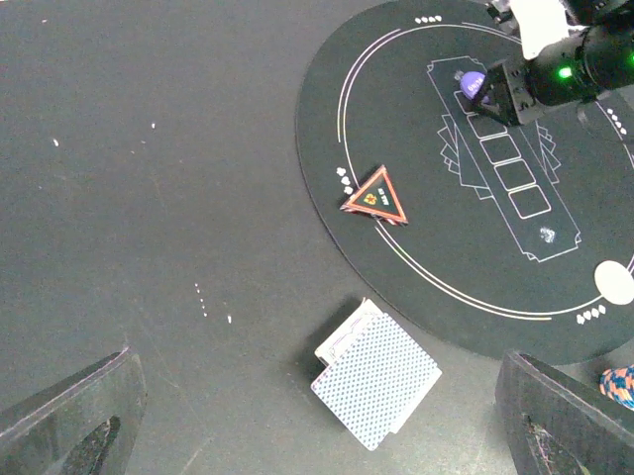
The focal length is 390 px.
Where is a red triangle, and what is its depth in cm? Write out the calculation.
Position in the image: (377, 202)
Edges: (361, 186), (399, 224)
Size in pixels = sqrt((399 - 361)^2 + (224 - 186)^2) = 54 px
Real size: about 5.3 cm
Depth = focal length * real size / size in pixels = 390 * 5.3 / 54 = 38.3 cm
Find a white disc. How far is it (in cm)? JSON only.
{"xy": [612, 279], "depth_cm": 42.3}
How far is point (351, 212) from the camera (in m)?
0.385
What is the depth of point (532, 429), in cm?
8.4
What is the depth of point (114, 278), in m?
0.322
